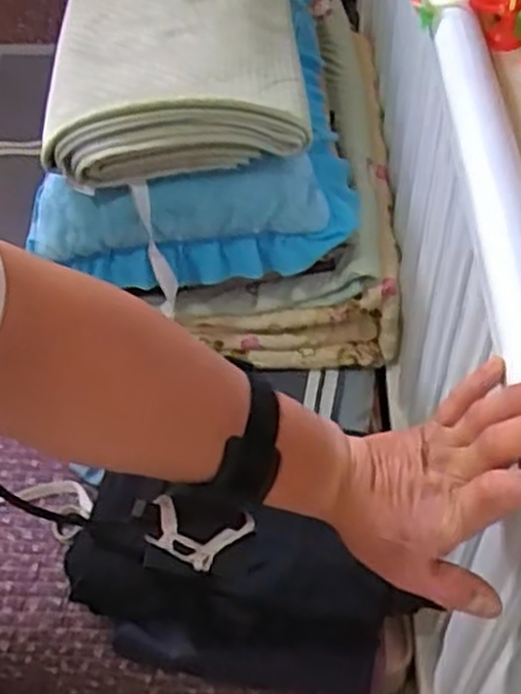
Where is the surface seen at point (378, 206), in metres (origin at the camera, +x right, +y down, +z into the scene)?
(0.145, -0.173, 1.020)

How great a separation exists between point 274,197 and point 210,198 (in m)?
0.07

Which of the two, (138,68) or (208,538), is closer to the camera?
(208,538)

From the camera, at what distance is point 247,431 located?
0.46 meters

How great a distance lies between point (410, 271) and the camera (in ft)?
3.53

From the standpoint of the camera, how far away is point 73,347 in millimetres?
417

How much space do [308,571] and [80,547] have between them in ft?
0.77

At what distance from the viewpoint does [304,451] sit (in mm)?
481

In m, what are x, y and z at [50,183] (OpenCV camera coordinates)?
(-0.236, -0.184, 0.920)

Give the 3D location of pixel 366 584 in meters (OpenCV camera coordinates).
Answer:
(0.109, 0.243, 0.874)

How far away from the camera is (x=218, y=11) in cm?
92.1

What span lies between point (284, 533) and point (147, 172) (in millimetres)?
401

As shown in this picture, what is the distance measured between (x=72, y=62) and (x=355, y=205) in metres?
0.36

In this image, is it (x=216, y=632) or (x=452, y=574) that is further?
(x=216, y=632)

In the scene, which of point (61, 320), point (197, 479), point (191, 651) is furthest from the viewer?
point (191, 651)

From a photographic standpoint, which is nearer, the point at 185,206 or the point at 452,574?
the point at 452,574

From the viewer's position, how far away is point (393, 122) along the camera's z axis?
47.46 inches

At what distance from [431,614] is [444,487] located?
45.0 cm

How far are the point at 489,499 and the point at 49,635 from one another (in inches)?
23.17

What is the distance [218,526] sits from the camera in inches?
18.49

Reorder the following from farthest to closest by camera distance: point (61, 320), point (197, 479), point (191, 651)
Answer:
point (191, 651) → point (197, 479) → point (61, 320)

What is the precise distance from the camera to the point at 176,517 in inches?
18.41

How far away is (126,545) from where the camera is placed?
842mm
